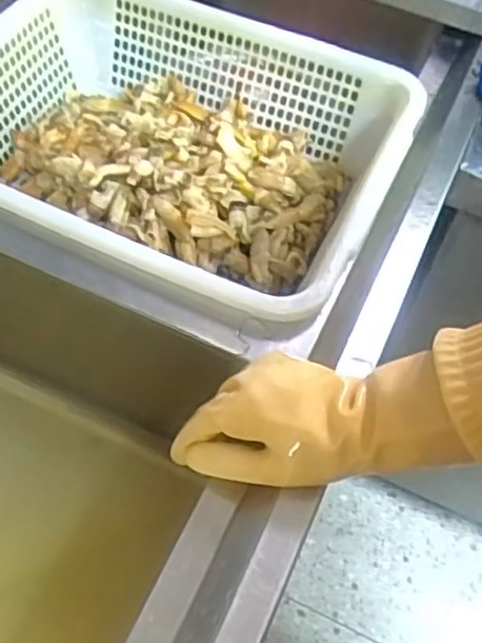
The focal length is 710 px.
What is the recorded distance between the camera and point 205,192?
2.206 feet

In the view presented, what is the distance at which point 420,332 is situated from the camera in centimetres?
73.5

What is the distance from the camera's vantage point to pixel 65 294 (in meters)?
0.568

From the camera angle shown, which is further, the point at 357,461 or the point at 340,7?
the point at 340,7

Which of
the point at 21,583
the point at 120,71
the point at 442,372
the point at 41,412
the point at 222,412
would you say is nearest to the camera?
the point at 442,372

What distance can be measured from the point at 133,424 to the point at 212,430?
0.264m

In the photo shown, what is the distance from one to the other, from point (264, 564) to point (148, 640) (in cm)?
8.0

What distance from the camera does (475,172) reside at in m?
0.665

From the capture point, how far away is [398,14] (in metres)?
0.838

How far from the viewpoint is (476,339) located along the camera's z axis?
1.316ft

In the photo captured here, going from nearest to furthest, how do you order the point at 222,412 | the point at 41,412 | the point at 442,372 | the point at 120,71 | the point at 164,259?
the point at 442,372, the point at 222,412, the point at 164,259, the point at 41,412, the point at 120,71

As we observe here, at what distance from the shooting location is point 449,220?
2.274 feet

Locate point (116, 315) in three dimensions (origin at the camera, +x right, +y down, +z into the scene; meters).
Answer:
(-0.099, -0.004, 0.558)

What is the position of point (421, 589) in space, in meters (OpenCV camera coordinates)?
(0.307, 0.457, 1.217)

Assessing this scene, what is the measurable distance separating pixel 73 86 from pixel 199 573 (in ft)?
1.985

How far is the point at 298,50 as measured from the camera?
736mm

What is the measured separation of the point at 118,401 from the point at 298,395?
0.975 feet

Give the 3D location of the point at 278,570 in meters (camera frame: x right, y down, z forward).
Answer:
(0.022, 0.150, 0.427)

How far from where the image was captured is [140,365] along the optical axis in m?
0.610

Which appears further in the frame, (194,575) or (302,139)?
(302,139)

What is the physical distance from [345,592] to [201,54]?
884 millimetres

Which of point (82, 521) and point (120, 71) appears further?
point (120, 71)

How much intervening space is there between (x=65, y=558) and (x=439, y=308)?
43.5 centimetres
